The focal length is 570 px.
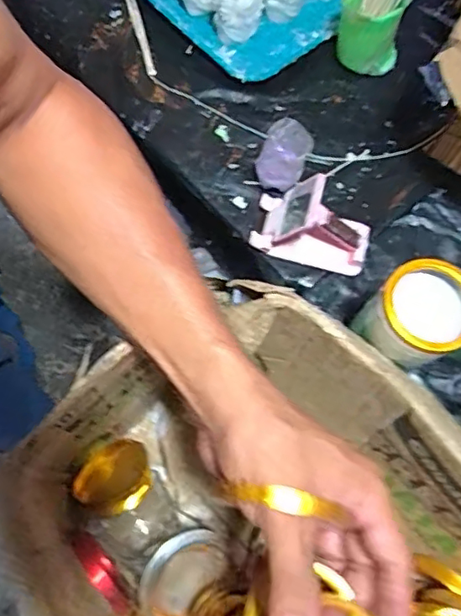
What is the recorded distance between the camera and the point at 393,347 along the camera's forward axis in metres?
0.468

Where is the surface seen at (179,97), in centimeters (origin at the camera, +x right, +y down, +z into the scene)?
(-6.4, -26.2, 68.1)

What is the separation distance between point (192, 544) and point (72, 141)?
33.0 cm

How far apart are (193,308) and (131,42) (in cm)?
52.0

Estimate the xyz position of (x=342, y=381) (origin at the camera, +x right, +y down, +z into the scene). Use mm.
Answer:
(84, 53, 445)

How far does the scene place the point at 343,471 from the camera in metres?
0.313

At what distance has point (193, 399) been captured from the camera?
336 mm

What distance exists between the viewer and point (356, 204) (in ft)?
2.141

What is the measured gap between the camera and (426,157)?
2.199 feet

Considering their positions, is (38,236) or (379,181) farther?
(379,181)

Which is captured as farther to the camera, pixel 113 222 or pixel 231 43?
pixel 231 43

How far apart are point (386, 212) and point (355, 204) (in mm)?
36

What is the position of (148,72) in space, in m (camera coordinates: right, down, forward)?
(-0.105, -0.301, 0.692)

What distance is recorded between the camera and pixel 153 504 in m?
0.531

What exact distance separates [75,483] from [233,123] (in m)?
0.432

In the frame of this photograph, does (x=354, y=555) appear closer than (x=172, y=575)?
Yes

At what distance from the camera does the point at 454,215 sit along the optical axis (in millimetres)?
651

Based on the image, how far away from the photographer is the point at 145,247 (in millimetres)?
339

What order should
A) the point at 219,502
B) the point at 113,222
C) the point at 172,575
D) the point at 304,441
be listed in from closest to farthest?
the point at 304,441 < the point at 113,222 < the point at 172,575 < the point at 219,502

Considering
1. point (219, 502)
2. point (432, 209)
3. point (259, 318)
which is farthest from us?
point (432, 209)

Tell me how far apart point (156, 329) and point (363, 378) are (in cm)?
16.7

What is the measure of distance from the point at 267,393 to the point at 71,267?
0.144 metres

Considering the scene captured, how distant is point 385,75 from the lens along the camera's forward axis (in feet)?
2.275
